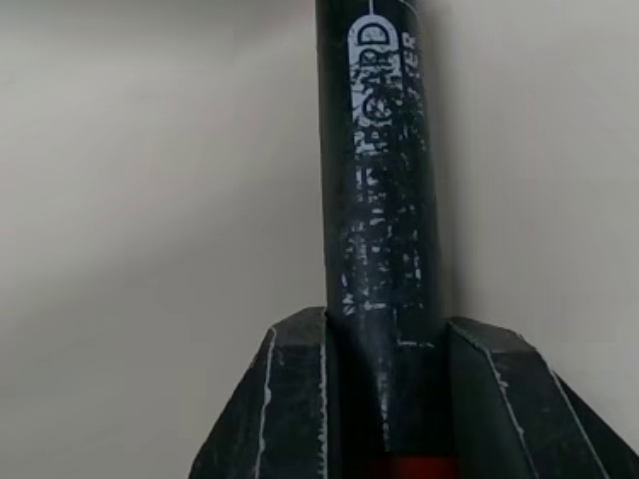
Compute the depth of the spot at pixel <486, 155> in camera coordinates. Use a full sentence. The spot at pixel <486, 155> sits 0.115 m from the camera.
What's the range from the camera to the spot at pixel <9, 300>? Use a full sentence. The depth at the spot at pixel <9, 300> is 0.106 m.
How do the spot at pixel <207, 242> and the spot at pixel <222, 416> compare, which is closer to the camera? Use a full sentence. Of the spot at pixel <207, 242> and the spot at pixel <222, 416>, the shallower in depth is the spot at pixel <222, 416>.
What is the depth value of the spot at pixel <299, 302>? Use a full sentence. The spot at pixel <299, 302> has a depth from the camera of 0.106 m.
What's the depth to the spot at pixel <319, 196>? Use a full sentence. The spot at pixel <319, 196> is at a depth of 0.114 m.
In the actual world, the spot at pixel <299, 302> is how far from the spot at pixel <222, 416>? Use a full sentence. The vector from the spot at pixel <299, 302> to the spot at pixel <222, 416> has a length of 0.037 m.
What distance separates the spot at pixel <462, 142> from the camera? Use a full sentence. Seen from the camera, the spot at pixel <462, 142> lies at a depth of 0.117 m.
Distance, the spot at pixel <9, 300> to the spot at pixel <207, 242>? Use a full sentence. Taking depth into account, the spot at pixel <9, 300> and the spot at pixel <207, 242> are 0.032 m apart.
